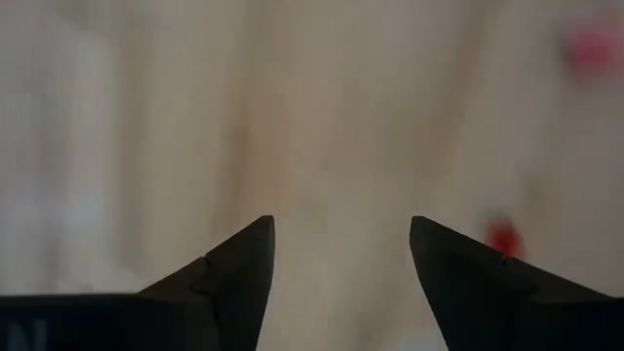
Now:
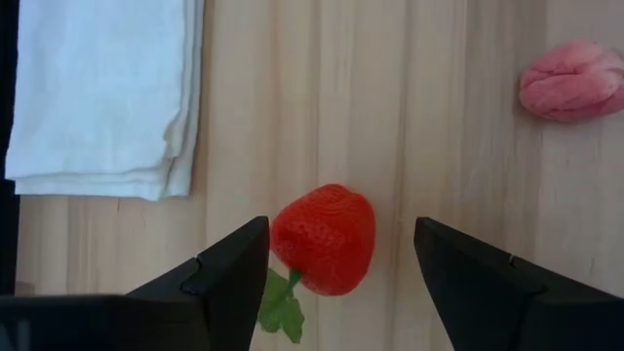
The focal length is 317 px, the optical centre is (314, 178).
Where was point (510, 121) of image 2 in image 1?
out of view
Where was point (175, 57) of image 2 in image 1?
out of view
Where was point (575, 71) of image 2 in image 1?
out of view
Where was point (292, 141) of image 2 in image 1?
out of view
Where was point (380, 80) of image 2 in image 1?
out of view
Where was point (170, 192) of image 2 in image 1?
out of view
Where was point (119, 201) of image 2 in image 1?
out of view
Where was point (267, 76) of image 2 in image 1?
out of view
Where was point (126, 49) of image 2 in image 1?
out of view
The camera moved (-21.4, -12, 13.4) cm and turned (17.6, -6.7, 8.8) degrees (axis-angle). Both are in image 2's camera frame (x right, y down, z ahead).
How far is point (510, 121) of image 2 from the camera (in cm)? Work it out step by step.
Same point in image 1: out of view, so can't triangulate
Estimated depth ≈ 12.8 cm
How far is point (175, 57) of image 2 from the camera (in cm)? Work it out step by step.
Same point in image 1: out of view, so can't triangulate
Estimated depth ≈ 16.1 cm
